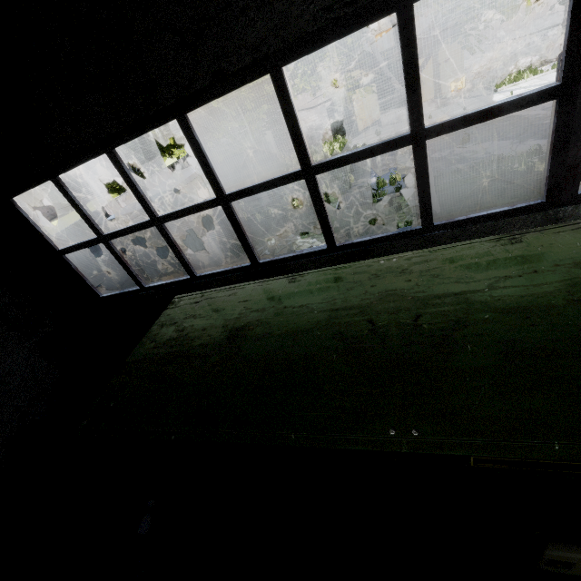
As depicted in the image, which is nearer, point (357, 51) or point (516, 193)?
point (357, 51)

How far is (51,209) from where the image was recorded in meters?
61.7

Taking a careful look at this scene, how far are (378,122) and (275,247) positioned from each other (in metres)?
19.0

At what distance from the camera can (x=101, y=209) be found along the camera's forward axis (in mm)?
11648

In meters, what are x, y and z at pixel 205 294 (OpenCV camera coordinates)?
(-1.16, 0.06, 3.96)

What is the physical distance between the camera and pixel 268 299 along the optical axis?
332 centimetres

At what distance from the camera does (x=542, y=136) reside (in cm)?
1100

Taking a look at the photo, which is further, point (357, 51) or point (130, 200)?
point (130, 200)

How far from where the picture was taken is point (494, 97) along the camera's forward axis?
17188 mm

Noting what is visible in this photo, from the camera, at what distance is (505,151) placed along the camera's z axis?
440 inches

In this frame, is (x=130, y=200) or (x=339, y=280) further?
(x=130, y=200)

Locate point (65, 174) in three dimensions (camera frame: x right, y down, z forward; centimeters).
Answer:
(-1057, -544, 1366)

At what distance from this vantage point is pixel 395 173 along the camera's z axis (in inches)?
527

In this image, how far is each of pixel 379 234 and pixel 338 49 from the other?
20.0ft

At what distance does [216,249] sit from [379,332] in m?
10.9

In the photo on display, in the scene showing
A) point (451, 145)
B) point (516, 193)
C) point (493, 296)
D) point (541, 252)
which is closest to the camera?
point (493, 296)

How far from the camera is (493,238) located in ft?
9.04

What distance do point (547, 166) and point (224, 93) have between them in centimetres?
371

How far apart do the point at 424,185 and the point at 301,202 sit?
11.2 m

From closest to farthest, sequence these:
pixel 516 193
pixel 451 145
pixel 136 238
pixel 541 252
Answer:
pixel 541 252 → pixel 516 193 → pixel 136 238 → pixel 451 145

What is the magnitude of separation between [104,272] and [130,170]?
29.0 feet

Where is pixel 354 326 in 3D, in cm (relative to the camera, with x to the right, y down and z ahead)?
(55, 31, 251)

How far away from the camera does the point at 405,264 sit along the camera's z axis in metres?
2.92
